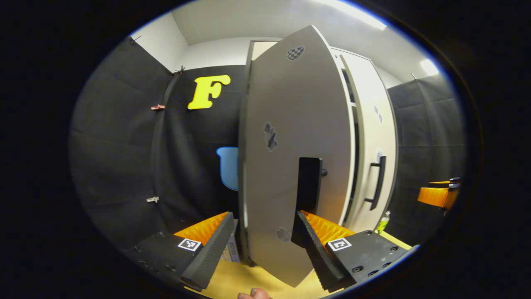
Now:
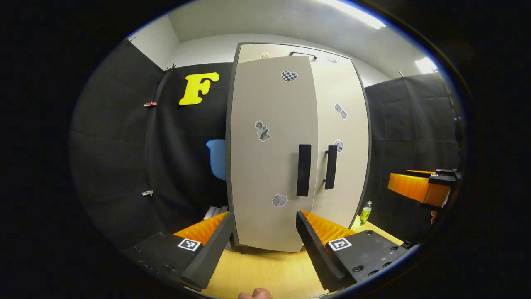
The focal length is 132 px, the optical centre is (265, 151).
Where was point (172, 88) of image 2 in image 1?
[181, 91]
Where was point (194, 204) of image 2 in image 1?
[202, 213]
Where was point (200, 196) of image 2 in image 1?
[209, 205]
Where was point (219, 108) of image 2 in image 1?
[231, 113]
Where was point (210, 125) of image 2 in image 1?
[221, 131]
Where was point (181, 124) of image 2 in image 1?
[191, 129]
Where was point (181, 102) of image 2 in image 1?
[190, 106]
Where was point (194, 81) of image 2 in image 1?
[204, 84]
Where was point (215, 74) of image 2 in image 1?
[226, 76]
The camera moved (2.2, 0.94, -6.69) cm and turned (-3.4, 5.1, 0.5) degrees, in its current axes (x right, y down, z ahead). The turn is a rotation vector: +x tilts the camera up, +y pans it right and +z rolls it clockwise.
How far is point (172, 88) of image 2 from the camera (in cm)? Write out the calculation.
Same point in image 1: (181, 91)
Lens distortion: too large to triangulate
Estimated depth ≈ 74.1 cm
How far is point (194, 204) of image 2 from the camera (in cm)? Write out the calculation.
Same point in image 1: (202, 213)
Lens distortion: too large to triangulate
Estimated depth ≈ 84.8 cm
